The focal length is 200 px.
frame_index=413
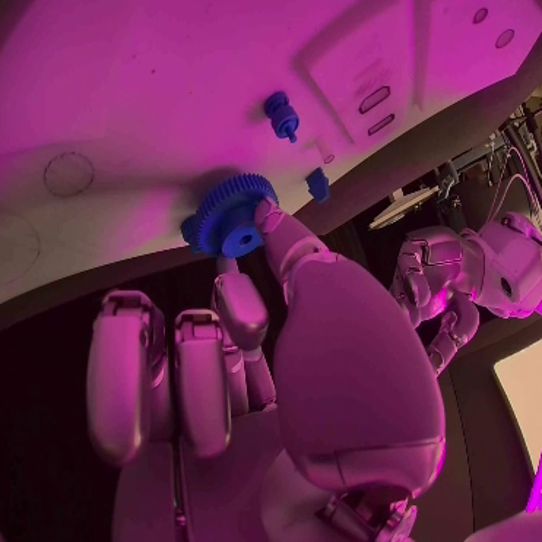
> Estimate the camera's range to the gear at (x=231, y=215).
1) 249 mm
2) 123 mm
2
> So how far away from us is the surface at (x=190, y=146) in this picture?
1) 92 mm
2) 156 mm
1
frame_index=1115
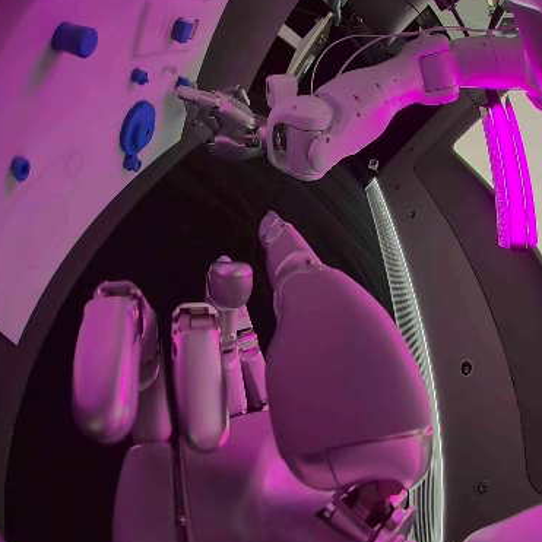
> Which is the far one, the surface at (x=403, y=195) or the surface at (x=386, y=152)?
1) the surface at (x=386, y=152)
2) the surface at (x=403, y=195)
1
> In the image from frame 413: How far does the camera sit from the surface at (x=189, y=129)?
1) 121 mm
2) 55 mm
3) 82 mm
3
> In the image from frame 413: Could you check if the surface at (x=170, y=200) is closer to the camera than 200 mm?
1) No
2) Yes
2
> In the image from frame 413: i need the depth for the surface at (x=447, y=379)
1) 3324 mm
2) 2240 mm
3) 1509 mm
3
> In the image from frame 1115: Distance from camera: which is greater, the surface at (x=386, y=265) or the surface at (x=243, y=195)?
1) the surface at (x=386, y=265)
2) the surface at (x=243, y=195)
1
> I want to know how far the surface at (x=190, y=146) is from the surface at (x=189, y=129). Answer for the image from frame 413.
11 mm
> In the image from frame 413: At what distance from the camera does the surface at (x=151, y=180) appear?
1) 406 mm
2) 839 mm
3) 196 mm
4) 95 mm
4
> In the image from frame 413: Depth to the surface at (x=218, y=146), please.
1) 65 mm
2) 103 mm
2
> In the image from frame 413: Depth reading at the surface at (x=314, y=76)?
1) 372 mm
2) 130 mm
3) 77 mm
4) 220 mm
3
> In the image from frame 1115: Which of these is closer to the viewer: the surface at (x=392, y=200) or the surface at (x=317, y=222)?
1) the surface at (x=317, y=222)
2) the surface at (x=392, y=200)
1
